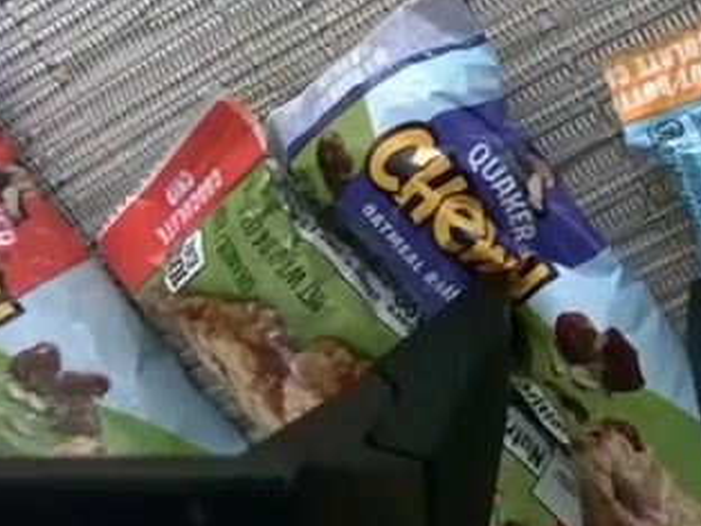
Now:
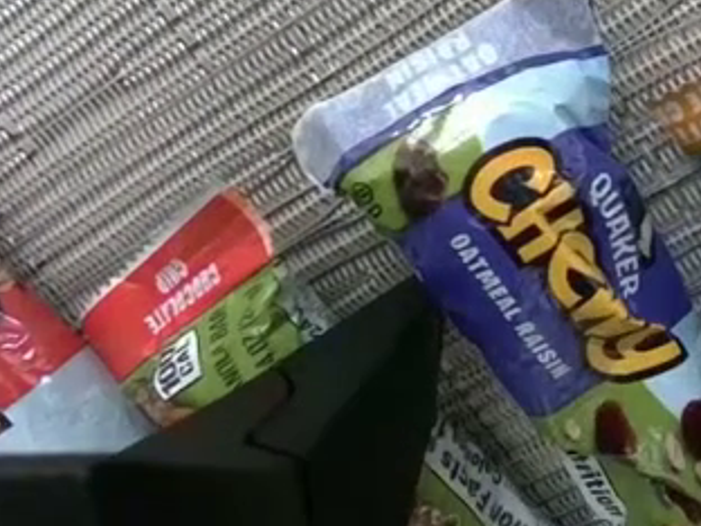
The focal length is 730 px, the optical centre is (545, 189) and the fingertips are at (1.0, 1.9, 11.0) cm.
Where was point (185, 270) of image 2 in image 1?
[191, 180]
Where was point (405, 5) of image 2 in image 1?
out of view
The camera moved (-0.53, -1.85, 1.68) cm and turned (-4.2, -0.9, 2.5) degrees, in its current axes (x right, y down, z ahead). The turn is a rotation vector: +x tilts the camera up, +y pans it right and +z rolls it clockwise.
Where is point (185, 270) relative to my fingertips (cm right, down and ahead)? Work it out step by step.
In image 1: (191, 180)
Lens distortion: small
Corrected for the turn = (191, 180) rotated by (4.2, 0.9, -2.5) degrees = (203, 142)
Parallax in y = 142 - 270 = -128 px
Pixels from centre = 142 - 189 = -47 px
Depth = (focal length * move down - pixels from centre * move ahead) / parallax = (730 * (-1.85) - (-47) * 1.68) / (-128) = (-1350.5 - (-78.96)) / (-128) = -1271.54 / (-128) = 9.9 cm
Right of the camera = (x - centre x) * depth / focal length = (185 - 545) * 9.9 / 730 = -4.9 cm
Down from the camera = (y - centre y) * depth / focal length = (270 - 189) * 9.9 / 730 = 1.1 cm
Offset = (right, down, depth) - fingertips = (-4.9, 1.1, 9.9) - (1.0, 1.9, 11.0) = (-5.9, -0.8, -1.1) cm
Between the fingers? no
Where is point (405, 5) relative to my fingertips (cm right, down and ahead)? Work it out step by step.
In image 1: out of view, so can't triangulate
Depth: about 9.7 cm
Right of the camera = (x - centre x) * depth / focal length = (405 - 545) * 9.7 / 730 = -1.9 cm
Down from the camera = (y - centre y) * depth / focal length = (5 - 189) * 9.7 / 730 = -2.4 cm
Offset = (right, down, depth) - fingertips = (-1.9, -2.4, 9.7) - (1.0, 1.9, 11.0) = (-2.9, -4.3, -1.3) cm
Between the fingers? no
